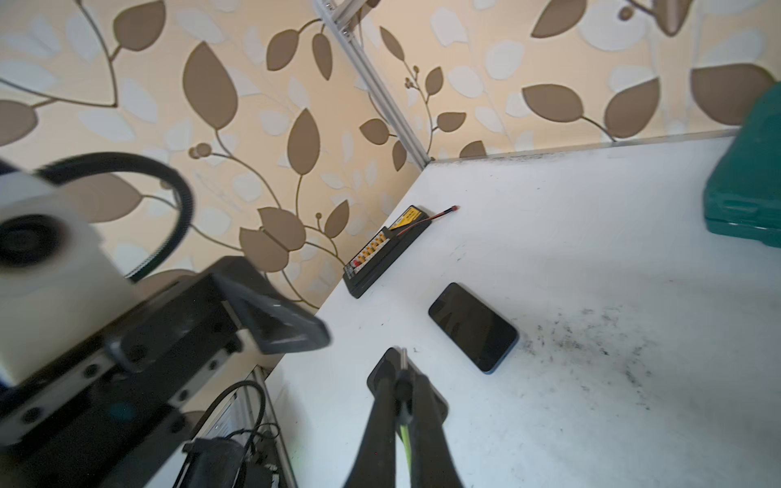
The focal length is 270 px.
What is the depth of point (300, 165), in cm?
70.2
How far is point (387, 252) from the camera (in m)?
0.633
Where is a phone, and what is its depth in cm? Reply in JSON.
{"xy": [481, 332], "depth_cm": 39.7}
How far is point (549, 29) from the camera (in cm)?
43.1
